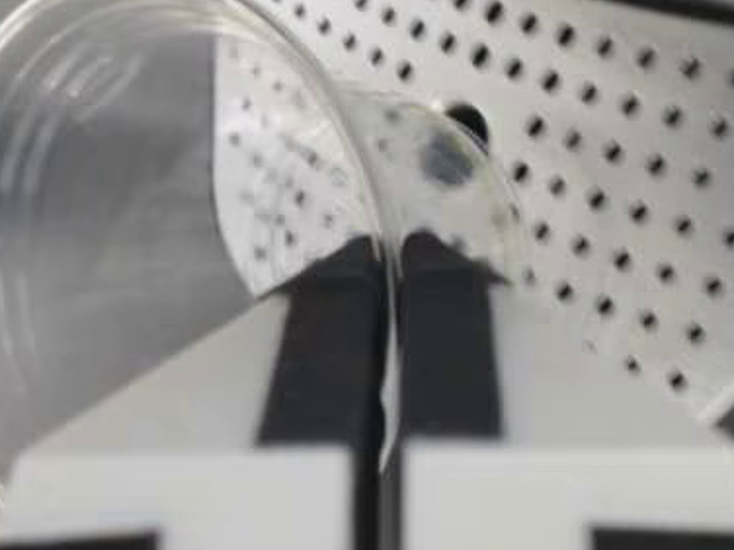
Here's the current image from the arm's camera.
Seen from the camera, the surface at (520, 406) lies at a depth of 0.08 m.
The surface at (237, 357) appears at a camera distance of 0.09 m.
As the crow flies, the surface at (520, 406) to the surface at (190, 511) is 0.02 m.
In this photo, of the surface at (438, 398) and the surface at (358, 51), the more distant one is the surface at (358, 51).
Looking through the camera, the surface at (649, 517) is about 0.07 m away.
Relative to the camera, the surface at (190, 511) sits at a depth of 0.07 m.
Measured point to point, the surface at (487, 57) and the surface at (438, 398) are 0.18 m apart.
